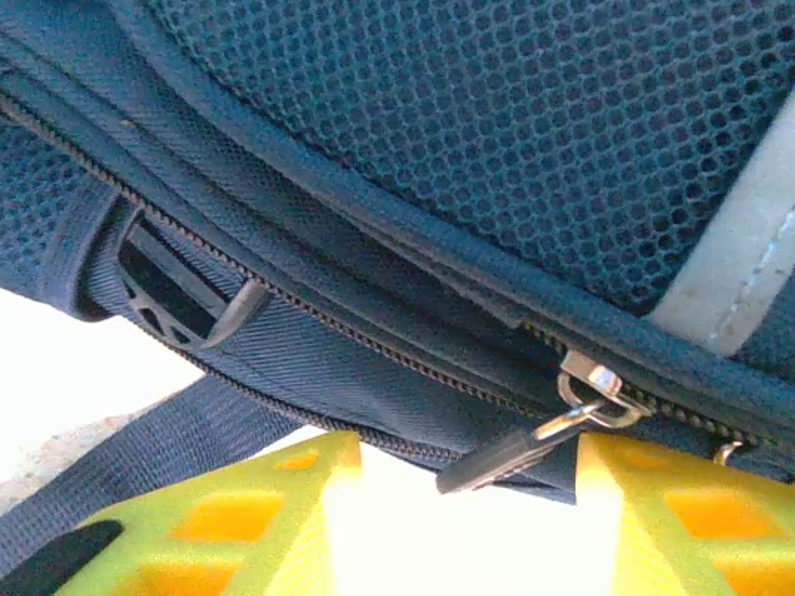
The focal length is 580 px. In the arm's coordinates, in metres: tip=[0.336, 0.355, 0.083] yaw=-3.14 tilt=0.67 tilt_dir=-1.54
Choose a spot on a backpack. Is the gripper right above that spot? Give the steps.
Backpack: pixel (424, 157)
Where the gripper would land: (468, 459)
Error right in the image ≈ -0.005 m
Error up in the image ≈ 0.043 m
Image right, in the arm's axes = (cos(yaw), sin(yaw)) = (cos(-3.14), sin(-3.14)) = (-1.000, -0.002)
Image up, in the arm's axes = (-sin(yaw), cos(yaw)) = (0.002, -1.000)
Move = error right × image right + error up × image up = -0.005 × (-1.000, -0.002) + 0.043 × (0.002, -1.000) = (0.005, -0.043) m
Goal = tip + move = (0.336, 0.355) + (0.005, -0.043) = (0.341, 0.312) m
Distance to move = √(0.005² + (-0.043)²) = 0.043 m
Lined up (within 0.02 m)? 0.043 ≥ 0.02, so no
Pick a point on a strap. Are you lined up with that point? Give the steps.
Strap: pixel (208, 426)
Where the gripper would land: (468, 459)
Error right in the image ≈ -0.070 m
Error up in the image ≈ -0.002 m
Image right, in the arm's axes = (cos(yaw), sin(yaw)) = (cos(-3.14), sin(-3.14)) = (-1.000, -0.002)
Image up, in the arm's axes = (-sin(yaw), cos(yaw)) = (0.002, -1.000)
Move = error right × image right + error up × image up = -0.070 × (-1.000, -0.002) + (-0.002) × (0.002, -1.000) = (0.070, 0.002) m
Goal = tip + move = (0.336, 0.355) + (0.070, 0.002) = (0.406, 0.357) m
Distance to move = √(0.070² + 0.002²) = 0.070 m
Lined up (within 0.02 m)? 0.070 ≥ 0.02, so no
